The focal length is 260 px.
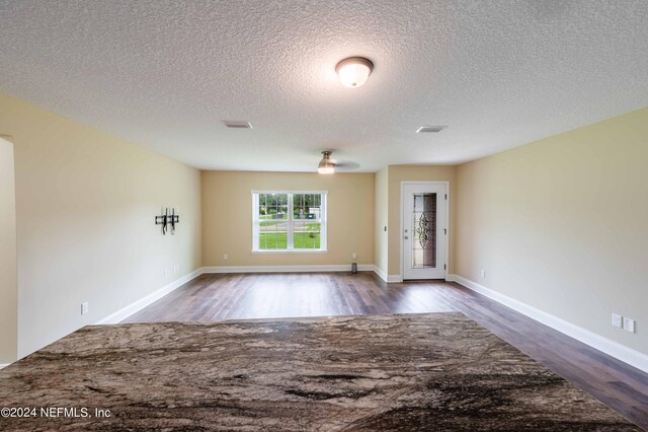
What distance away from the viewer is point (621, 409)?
1982mm

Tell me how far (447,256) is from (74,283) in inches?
236

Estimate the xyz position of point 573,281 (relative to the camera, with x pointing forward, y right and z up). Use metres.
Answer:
(3.16, 2.99, -0.78)

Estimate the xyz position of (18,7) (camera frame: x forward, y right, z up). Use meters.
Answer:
(1.33, -1.53, 1.04)

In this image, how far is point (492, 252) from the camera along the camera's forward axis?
14.8 ft

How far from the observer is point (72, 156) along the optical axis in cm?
288

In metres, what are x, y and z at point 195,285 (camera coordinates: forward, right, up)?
(5.24, -2.54, -1.37)

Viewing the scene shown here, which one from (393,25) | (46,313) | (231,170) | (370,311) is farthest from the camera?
(231,170)

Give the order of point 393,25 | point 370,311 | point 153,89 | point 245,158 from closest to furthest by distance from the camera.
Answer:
point 393,25
point 153,89
point 370,311
point 245,158

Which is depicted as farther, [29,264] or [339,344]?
[29,264]

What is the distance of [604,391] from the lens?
7.15 ft

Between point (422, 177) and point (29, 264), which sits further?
point (422, 177)

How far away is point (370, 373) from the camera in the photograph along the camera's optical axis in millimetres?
772

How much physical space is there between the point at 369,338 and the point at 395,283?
471 centimetres

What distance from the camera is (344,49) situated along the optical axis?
1.65 m

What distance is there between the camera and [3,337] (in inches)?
91.0

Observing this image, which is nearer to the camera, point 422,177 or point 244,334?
point 244,334

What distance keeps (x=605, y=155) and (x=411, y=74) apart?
2.57m

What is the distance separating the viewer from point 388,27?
147 cm

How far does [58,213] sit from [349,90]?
10.4ft

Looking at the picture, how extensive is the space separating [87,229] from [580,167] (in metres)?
5.81

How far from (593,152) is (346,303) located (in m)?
3.62

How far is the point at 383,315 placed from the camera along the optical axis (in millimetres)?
1221
